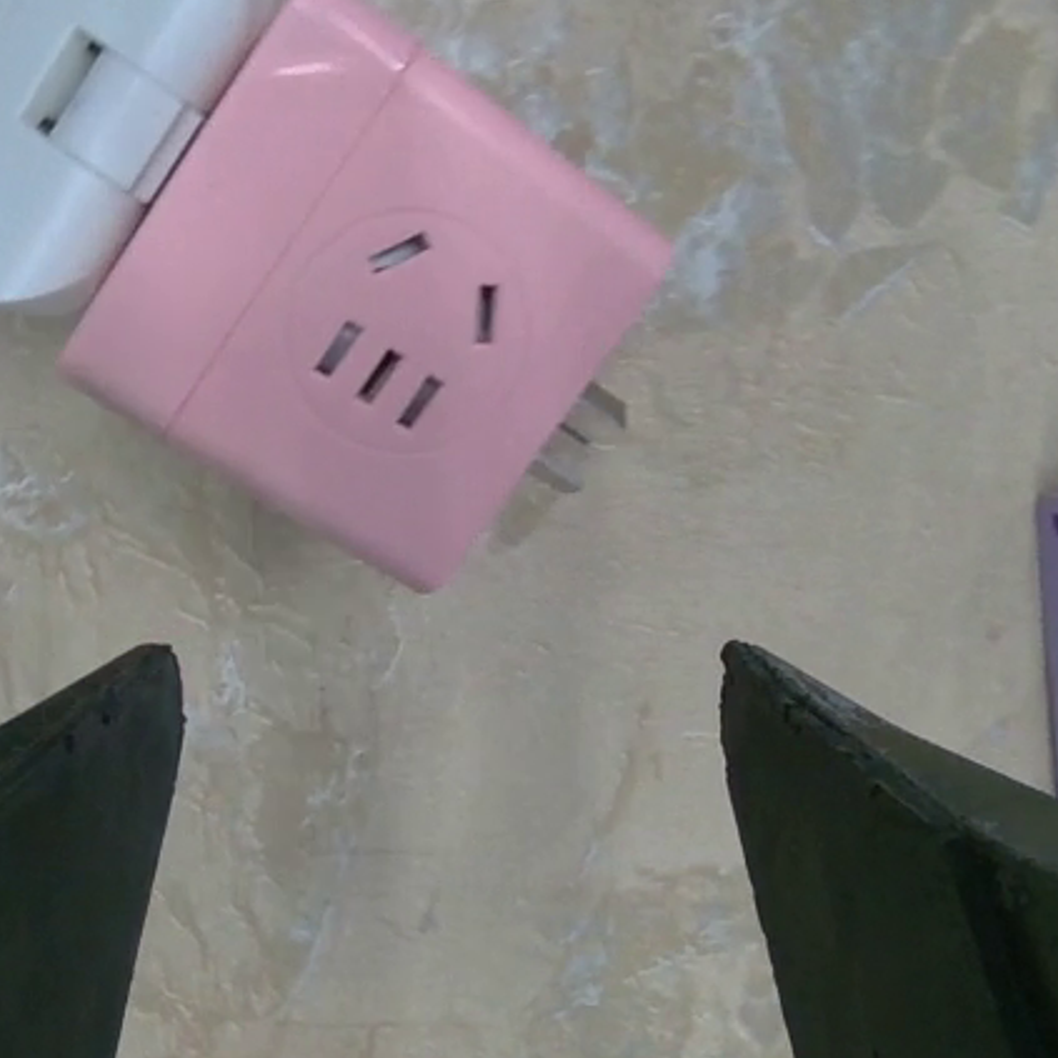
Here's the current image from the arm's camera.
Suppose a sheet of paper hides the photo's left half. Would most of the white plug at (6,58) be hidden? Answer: yes
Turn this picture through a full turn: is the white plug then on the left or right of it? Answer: left
